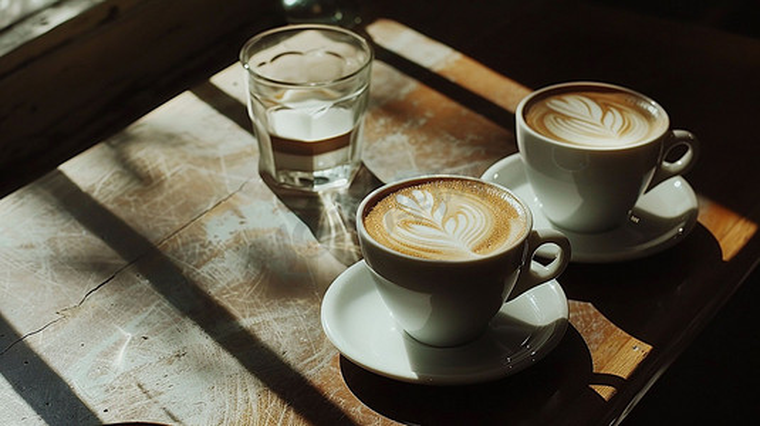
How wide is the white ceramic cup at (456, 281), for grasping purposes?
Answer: Around 4 inches.
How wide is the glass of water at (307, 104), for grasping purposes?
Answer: Around 3 inches.
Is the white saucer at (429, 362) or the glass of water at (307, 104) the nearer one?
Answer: The white saucer.
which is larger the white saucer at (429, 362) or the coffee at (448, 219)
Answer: The white saucer.
